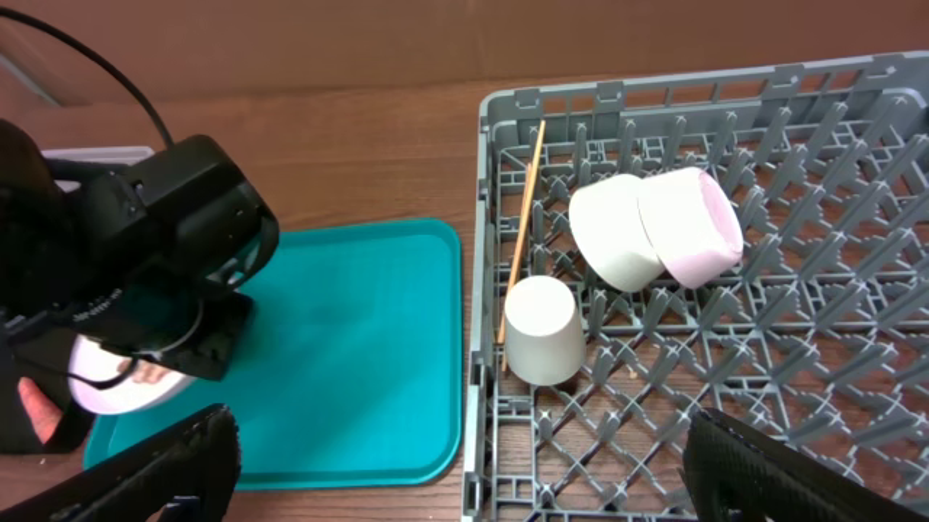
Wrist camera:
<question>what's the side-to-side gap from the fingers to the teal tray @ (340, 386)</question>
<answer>13.2 cm to the left</answer>
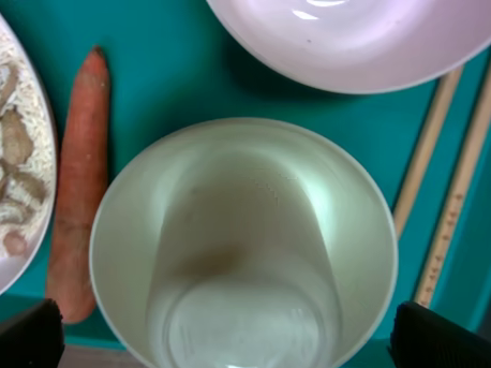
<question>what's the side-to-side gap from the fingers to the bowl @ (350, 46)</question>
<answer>5.5 cm to the right</answer>
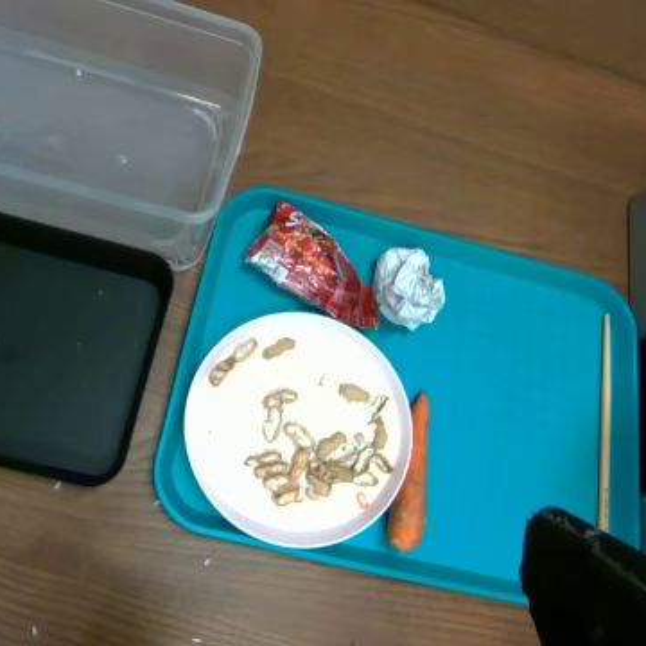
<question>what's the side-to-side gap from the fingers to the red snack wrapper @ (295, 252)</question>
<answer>3.7 cm to the right</answer>
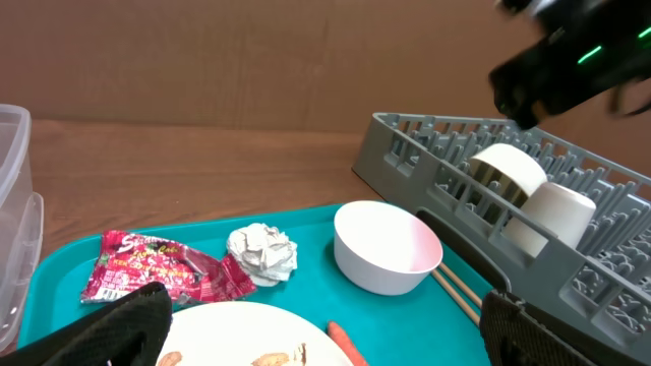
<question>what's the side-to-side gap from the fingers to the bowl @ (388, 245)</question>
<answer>7.0 cm to the right</answer>
